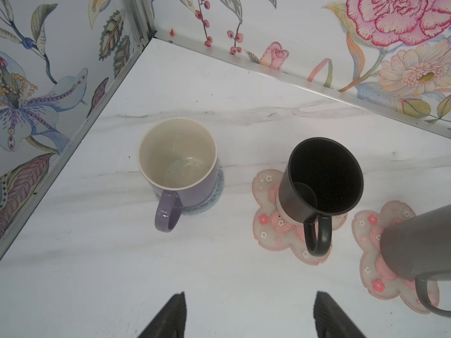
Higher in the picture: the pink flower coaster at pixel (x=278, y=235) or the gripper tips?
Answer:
the pink flower coaster at pixel (x=278, y=235)
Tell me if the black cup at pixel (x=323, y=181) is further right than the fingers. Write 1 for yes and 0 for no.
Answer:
1
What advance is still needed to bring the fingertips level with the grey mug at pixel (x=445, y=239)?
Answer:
about 4 in
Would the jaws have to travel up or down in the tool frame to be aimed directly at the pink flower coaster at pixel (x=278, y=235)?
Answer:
down
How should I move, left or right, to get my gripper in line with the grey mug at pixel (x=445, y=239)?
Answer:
right
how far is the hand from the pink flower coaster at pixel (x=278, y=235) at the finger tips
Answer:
about 9 in
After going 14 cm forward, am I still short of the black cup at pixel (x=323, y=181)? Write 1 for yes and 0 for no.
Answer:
1
